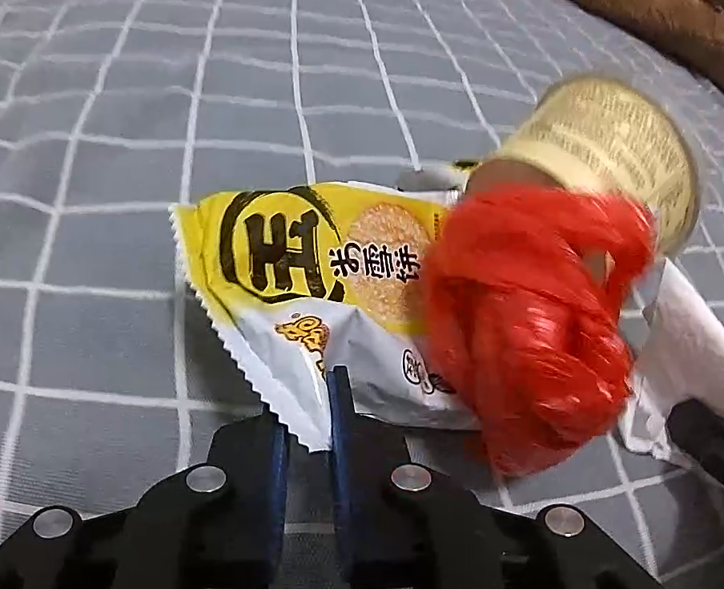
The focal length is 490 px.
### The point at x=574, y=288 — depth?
0.110 meters.

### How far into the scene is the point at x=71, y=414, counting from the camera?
0.118 meters.

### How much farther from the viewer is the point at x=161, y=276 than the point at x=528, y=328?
0.045 meters.

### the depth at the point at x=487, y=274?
0.115 meters.

